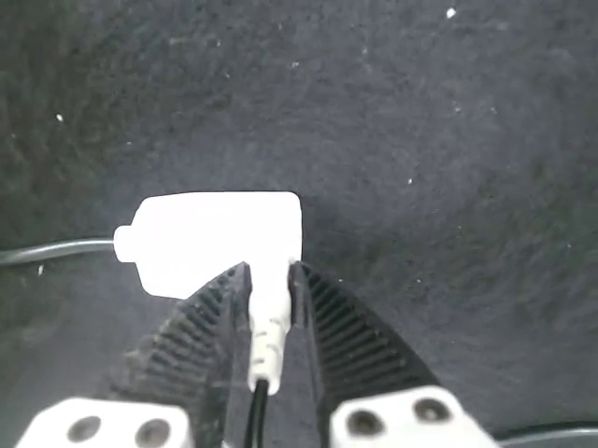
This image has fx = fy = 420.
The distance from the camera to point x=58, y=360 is 0.17 m.
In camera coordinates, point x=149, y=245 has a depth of 0.14 m.
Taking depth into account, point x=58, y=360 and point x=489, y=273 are 0.17 m apart.
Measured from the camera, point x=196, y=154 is 0.13 m away.
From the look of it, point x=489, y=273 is 0.14 m from the camera.
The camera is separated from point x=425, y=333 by 0.15 m.
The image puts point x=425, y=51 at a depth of 0.11 m.
